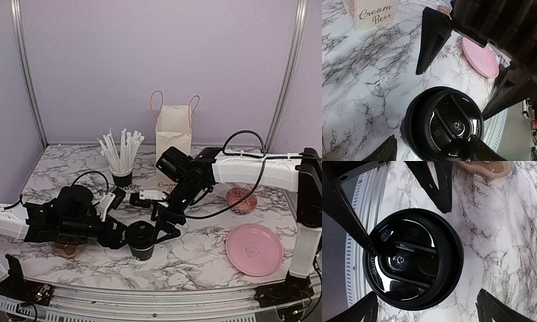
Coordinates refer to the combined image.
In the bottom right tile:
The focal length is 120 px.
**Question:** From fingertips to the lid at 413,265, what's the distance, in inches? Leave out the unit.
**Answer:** 1.5

